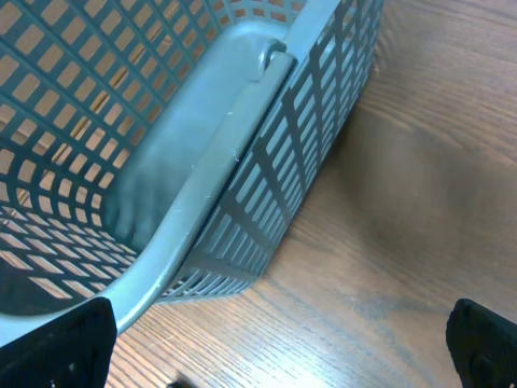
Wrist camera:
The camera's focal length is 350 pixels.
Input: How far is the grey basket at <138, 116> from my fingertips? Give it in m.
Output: 0.41 meters.
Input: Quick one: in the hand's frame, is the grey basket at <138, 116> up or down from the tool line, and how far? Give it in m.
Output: Down: 0.03 meters.
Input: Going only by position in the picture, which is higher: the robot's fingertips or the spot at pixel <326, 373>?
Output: The robot's fingertips.
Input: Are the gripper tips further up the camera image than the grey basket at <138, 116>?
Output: No.
